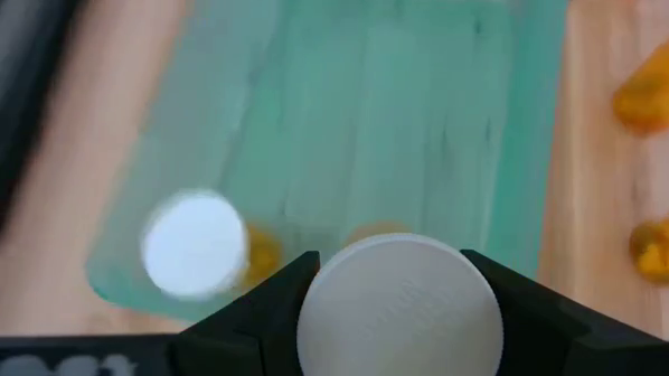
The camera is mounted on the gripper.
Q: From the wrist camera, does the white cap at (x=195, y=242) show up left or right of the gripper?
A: left
